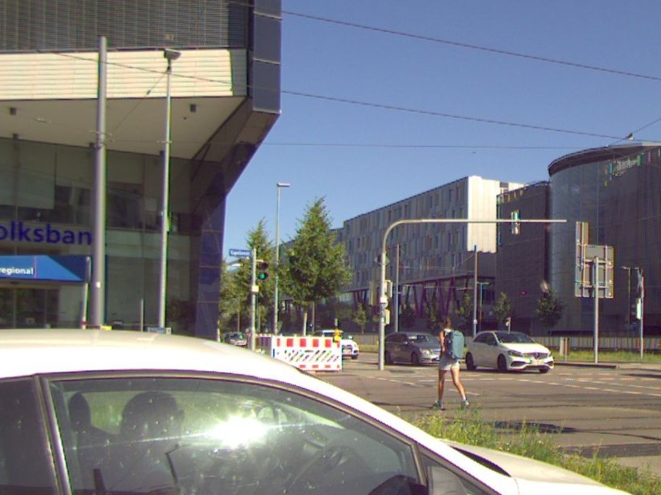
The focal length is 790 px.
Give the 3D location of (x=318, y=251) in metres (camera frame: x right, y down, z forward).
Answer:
(-0.43, 0.23, 37.41)

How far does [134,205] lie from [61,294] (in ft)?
16.7

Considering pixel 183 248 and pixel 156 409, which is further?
pixel 183 248

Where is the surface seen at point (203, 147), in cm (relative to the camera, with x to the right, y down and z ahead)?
(-503, -387, 3416)

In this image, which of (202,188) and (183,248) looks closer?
(202,188)

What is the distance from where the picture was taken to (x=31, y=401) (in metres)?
2.22

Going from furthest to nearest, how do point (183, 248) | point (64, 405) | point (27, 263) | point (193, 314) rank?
point (183, 248), point (193, 314), point (27, 263), point (64, 405)

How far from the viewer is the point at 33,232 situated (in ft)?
109

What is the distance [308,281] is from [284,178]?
7.35 meters

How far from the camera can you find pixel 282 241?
3695cm

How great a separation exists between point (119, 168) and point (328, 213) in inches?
359

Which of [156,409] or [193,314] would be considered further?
[193,314]

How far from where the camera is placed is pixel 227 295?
5583cm

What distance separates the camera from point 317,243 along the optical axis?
36968mm

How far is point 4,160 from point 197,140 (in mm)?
7424

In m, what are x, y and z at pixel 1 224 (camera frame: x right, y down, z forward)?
(-12.40, -0.71, 32.93)

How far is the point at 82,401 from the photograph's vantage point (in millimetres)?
2392

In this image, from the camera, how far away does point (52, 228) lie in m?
33.6

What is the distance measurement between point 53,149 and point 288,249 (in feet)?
33.2

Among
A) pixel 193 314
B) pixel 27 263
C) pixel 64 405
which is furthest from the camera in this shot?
pixel 193 314

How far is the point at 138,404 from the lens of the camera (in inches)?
104

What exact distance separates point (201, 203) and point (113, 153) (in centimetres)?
498

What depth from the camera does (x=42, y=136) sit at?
33.8 metres
